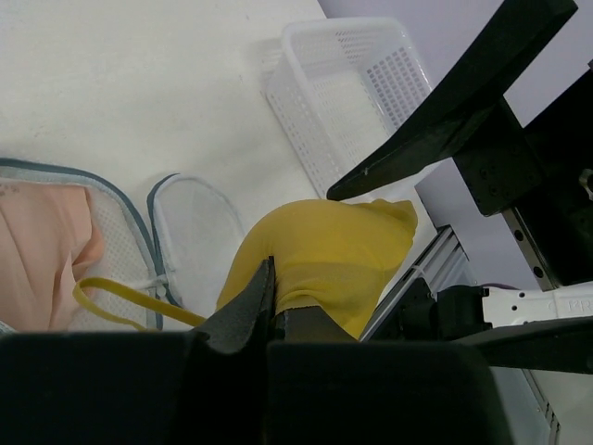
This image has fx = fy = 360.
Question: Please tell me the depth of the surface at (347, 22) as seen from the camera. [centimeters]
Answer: 53.8 centimeters

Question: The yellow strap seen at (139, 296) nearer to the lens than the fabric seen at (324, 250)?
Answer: no

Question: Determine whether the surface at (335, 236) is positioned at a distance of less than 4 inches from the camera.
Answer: no

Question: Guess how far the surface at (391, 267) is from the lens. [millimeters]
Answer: 147 millimeters

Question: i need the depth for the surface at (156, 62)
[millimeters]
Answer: 436 millimeters

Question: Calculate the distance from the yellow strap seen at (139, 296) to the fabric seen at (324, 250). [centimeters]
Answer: 18.6 centimeters

